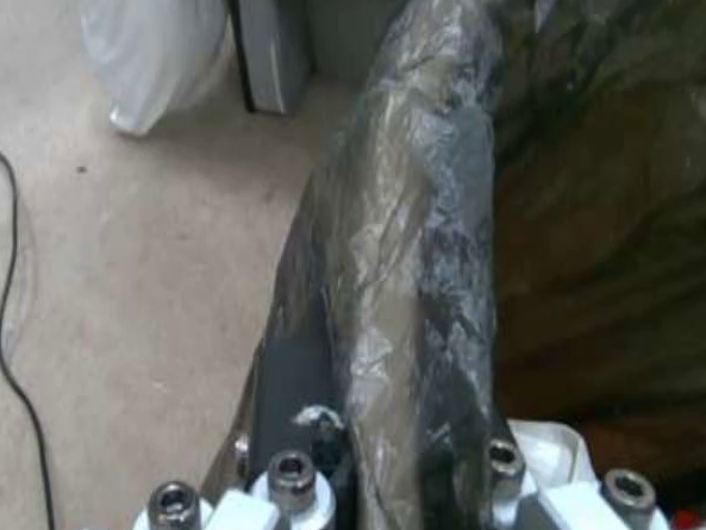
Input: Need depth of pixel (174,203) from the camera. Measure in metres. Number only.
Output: 0.776
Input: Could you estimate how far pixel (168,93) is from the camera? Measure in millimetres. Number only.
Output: 818
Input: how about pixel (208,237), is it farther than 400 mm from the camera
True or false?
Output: true
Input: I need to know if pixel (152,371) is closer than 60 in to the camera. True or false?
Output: true
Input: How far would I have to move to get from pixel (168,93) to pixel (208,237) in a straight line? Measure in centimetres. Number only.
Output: 19.2
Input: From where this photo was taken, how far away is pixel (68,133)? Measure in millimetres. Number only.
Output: 879
